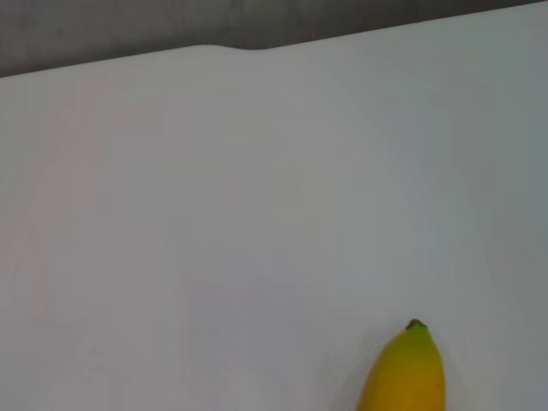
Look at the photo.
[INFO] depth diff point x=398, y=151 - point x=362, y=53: -78 millimetres
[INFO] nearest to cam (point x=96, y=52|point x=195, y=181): point x=195, y=181
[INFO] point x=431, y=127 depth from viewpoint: 392 millimetres
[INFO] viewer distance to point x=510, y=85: 414 millimetres
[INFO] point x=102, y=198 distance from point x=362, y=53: 252 millimetres
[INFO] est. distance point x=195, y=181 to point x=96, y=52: 207 millimetres
